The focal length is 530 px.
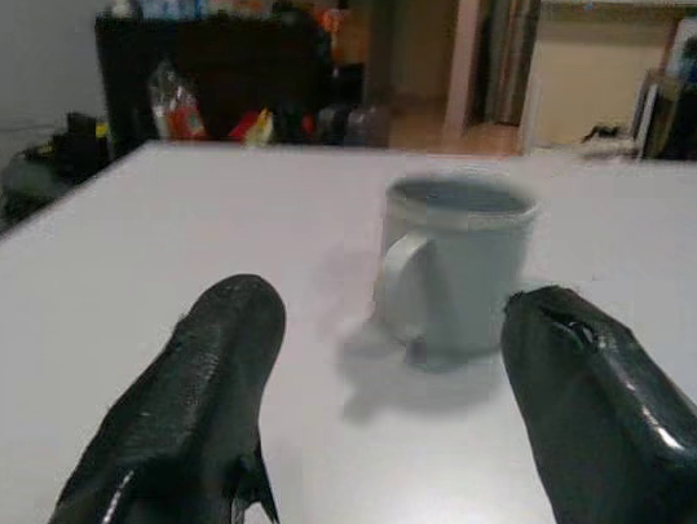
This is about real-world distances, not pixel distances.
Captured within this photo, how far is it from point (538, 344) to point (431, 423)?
0.153 m

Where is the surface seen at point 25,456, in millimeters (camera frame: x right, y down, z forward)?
(-125, 75, 202)

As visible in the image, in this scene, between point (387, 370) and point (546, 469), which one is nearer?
point (546, 469)

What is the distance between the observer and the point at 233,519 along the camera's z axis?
69 mm

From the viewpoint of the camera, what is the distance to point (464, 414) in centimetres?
23.4

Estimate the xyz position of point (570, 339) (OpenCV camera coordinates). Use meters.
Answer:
(0.032, 0.011, 0.076)

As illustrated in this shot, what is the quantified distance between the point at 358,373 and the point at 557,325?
0.606ft

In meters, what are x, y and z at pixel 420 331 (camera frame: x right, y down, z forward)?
(0.038, 0.037, 0.276)

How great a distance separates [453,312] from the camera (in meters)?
0.270

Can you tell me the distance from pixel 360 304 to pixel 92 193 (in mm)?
301

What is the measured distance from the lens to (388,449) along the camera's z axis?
0.703ft

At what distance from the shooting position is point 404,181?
298mm

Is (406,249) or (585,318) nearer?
(585,318)

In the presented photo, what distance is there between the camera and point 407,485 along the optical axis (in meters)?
0.198

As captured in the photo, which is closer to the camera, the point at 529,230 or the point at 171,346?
the point at 171,346

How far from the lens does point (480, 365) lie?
0.264 meters

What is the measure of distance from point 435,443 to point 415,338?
0.221 feet

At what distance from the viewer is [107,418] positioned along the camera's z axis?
0.063 metres

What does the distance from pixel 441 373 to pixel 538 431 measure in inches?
6.92

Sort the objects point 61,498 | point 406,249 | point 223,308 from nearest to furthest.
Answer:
point 61,498, point 223,308, point 406,249

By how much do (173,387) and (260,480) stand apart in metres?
0.022

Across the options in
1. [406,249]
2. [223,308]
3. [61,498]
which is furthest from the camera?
[406,249]

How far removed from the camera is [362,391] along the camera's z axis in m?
0.246
